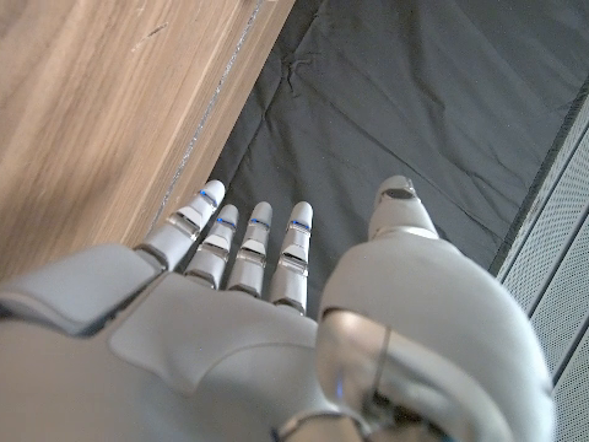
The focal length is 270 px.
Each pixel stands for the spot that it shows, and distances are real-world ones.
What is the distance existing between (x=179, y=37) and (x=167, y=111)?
0.057 m

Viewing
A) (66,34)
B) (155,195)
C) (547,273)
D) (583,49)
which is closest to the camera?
(66,34)

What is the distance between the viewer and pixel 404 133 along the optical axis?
0.732m

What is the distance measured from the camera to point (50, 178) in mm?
130

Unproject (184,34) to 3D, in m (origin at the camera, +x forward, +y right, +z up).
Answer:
(0.202, -0.084, 0.130)

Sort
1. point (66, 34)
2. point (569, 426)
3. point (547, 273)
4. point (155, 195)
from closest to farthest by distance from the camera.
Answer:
point (66, 34)
point (155, 195)
point (569, 426)
point (547, 273)

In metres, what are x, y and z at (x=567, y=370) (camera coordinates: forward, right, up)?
(1.183, 1.070, -0.548)

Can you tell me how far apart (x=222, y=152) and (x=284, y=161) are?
143 millimetres

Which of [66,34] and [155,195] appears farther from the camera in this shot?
[155,195]

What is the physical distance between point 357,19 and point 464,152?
42.1 cm

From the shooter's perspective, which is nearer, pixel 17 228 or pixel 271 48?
pixel 17 228

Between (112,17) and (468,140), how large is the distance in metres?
0.863

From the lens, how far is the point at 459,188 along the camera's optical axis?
0.787 meters

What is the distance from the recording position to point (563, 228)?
1.425m

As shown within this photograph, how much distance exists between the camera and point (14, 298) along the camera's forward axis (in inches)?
1.96

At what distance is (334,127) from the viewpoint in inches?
26.66

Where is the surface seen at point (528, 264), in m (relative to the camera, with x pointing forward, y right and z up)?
(1.448, 1.124, -0.199)

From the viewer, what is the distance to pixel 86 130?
0.141 meters

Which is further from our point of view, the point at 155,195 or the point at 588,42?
the point at 588,42

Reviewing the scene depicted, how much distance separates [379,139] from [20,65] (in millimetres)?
707

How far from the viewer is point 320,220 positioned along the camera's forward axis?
679 mm

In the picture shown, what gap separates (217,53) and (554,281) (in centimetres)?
169.9

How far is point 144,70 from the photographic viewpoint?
0.170m
